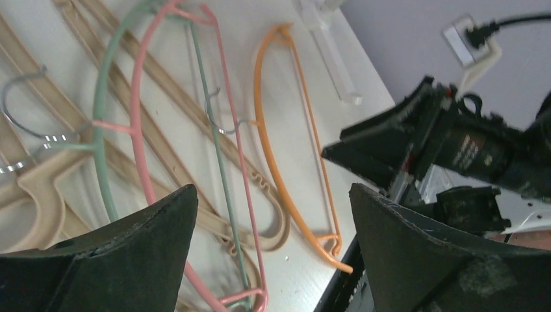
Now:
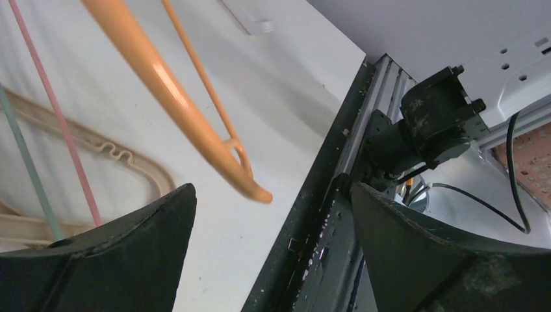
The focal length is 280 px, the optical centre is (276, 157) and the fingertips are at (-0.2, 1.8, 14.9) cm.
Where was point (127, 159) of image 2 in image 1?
[267, 189]
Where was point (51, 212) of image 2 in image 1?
[230, 217]
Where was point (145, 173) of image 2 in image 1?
[275, 202]
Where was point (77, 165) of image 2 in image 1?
[246, 189]
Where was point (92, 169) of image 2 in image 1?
[251, 193]
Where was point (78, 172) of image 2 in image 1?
[247, 194]
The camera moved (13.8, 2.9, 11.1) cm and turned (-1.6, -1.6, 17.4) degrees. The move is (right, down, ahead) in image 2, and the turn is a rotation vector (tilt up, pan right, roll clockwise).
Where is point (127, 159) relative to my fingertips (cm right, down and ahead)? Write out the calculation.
Match in image 1: (267, 189)
Lens distortion: small
With the camera's turn undone = (267, 189) rotated by (1.6, 1.6, -17.4) degrees = (283, 181)
Shift in x = 283 - 127 = 156 px
Pixels from centre = 283 - 276 = 7 px
Depth = (focal length * move right - pixels from centre * move ahead) / shift = (280 * 13.8 - 7 * 11.1) / 156 = (3864 - 77.7) / 156 = 3786.3 / 156 = 24.3 cm
Right of the camera = (x - centre x) * depth / focal length = (127 - 276) * 24.3 / 280 = -12.9 cm
Down from the camera = (y - centre y) * depth / focal length = (159 - 157) * 24.3 / 280 = 0.2 cm
Offset = (right, down, depth) - fingertips = (-12.9, 0.2, 24.3) - (-0.2, 1.8, 14.9) = (-12.7, -1.6, 9.4) cm
Between the fingers? no
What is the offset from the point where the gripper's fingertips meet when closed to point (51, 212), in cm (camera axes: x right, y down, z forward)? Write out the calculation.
Match in image 1: (230, 217)
Lens distortion: small
With the camera's turn undone = (230, 217) rotated by (1.6, 1.6, -17.4) degrees = (257, 219)
Shift in x = 257 - 51 = 206 px
Pixels from centre = 257 - 276 = -19 px
Depth = (focal length * move right - pixels from centre * move ahead) / shift = (280 * 13.8 - (-19) * 11.1) / 206 = (3864 - (-210.9)) / 206 = 4074.9 / 206 = 19.8 cm
Right of the camera: about -16.2 cm
Down from the camera: about 3.9 cm
Offset = (right, down, depth) - fingertips = (-16.2, 3.9, 19.8) - (-0.2, 1.8, 14.9) = (-16.0, 2.1, 4.9) cm
Between the fingers? no
